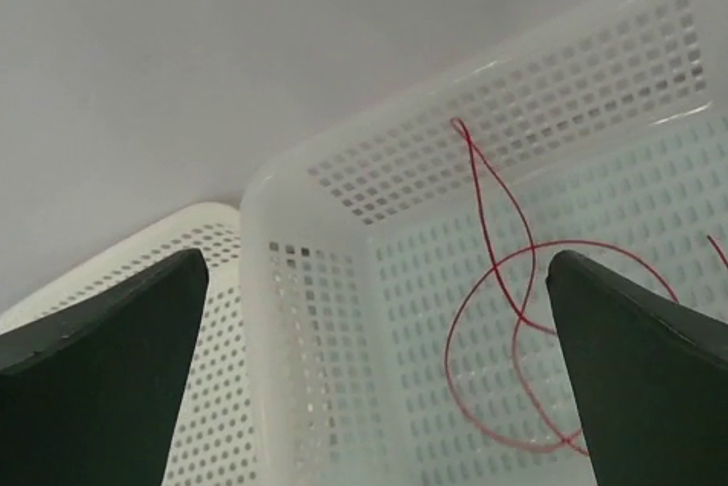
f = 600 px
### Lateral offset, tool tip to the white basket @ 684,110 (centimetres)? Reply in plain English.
The left-right offset of the white basket @ 684,110 with respect to the end effector is 19.3 centimetres to the right.

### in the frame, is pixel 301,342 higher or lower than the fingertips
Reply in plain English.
Pixel 301,342 is lower in the frame.

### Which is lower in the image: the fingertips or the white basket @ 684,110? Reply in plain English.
In the image, the fingertips appear lower than the white basket @ 684,110.

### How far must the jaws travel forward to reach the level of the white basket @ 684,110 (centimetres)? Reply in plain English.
The white basket @ 684,110 lies ahead of the gripper tips, along the gripper axis, by 19.5 centimetres.

